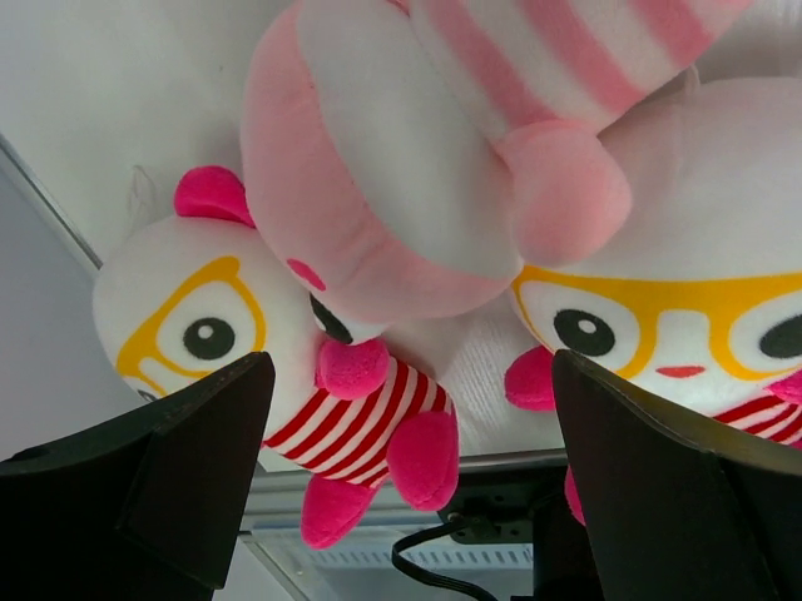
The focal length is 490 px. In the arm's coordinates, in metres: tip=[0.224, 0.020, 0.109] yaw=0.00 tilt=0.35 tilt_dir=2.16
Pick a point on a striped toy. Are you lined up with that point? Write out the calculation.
Striped toy: at (424, 153)
Going straight down, the gripper lands at: (423, 324)
Offset right in the image ≈ 0.000 m
Offset up in the image ≈ 0.060 m
Image right, in the arm's axes = (cos(yaw), sin(yaw)) = (cos(0.00), sin(0.00)) = (1.000, 0.000)
Image up, in the arm's axes = (-sin(yaw), cos(yaw)) = (0.000, 1.000)
Move = offset right × image right + offset up × image up = 0.000 × (1.000, 0.000) + 0.060 × (0.000, 1.000) = (0.000, 0.060) m
Target = tip + move = (0.224, 0.020) + (0.000, 0.060) = (0.224, 0.080) m
Distance to move = √(0.000² + 0.060²) = 0.060 m
Lined up (within 0.02 m)? 0.060 ≥ 0.02, so no
